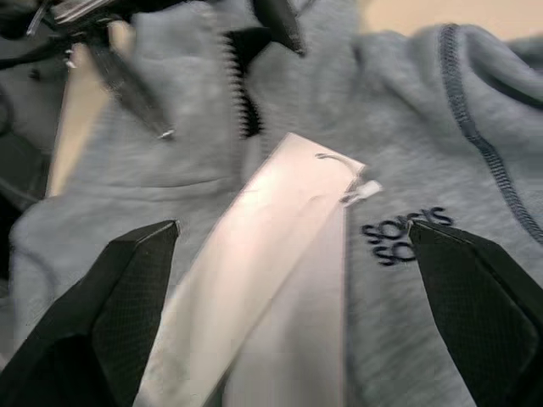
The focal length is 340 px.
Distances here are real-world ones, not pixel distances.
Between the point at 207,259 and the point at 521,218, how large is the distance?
128 mm

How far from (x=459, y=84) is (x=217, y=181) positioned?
4.69 inches

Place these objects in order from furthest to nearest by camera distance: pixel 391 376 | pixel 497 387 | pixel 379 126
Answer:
pixel 379 126 > pixel 391 376 > pixel 497 387

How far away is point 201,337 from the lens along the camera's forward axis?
12.7 cm

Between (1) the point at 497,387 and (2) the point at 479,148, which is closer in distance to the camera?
(1) the point at 497,387

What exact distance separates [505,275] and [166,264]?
8.0 cm

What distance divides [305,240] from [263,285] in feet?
0.09

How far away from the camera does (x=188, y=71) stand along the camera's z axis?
0.17m

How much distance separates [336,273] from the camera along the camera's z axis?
0.13 meters

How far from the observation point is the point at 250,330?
0.415 feet

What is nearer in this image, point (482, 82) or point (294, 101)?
point (482, 82)

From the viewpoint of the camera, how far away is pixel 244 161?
0.18 meters

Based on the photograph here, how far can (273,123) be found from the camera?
0.19m

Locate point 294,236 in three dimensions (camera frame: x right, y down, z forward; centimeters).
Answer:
(1.2, 1.4, 14.4)

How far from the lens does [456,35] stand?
143 mm

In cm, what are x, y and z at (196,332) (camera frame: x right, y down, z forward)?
(-2.7, 5.0, 12.8)

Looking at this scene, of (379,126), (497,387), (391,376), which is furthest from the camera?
(379,126)

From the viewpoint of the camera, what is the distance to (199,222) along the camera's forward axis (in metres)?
0.16

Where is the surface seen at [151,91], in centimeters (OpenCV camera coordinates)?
(-5.7, -5.5, 16.5)

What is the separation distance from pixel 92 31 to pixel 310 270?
15.3 cm

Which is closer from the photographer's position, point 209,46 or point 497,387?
point 497,387

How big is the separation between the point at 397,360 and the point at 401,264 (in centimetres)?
3.7

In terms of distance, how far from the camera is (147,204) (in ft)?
0.57
